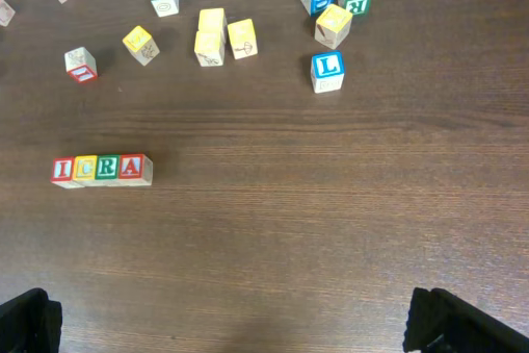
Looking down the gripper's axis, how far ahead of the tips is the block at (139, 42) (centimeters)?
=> approx. 40.6 centimeters
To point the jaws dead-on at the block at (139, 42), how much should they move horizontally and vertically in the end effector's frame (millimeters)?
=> left 103 millimeters, up 60 millimeters
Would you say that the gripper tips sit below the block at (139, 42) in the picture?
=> yes
